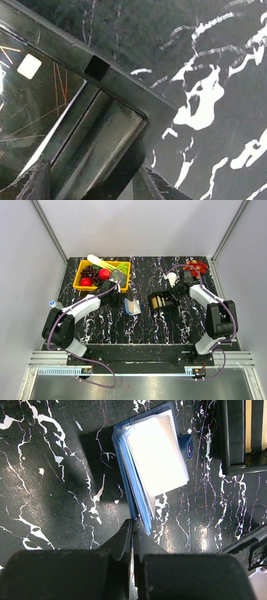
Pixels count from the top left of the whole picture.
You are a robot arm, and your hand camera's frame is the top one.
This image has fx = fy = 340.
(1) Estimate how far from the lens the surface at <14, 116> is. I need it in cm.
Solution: Roughly 18.5 centimeters
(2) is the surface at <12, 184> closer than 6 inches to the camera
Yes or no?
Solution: Yes
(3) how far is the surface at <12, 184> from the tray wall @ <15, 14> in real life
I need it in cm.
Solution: Roughly 5.6 centimeters
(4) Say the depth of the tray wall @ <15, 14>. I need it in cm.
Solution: Roughly 11.0 centimeters
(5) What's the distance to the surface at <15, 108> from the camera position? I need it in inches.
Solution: Roughly 7.3 inches
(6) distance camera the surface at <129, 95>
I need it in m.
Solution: Roughly 0.127 meters
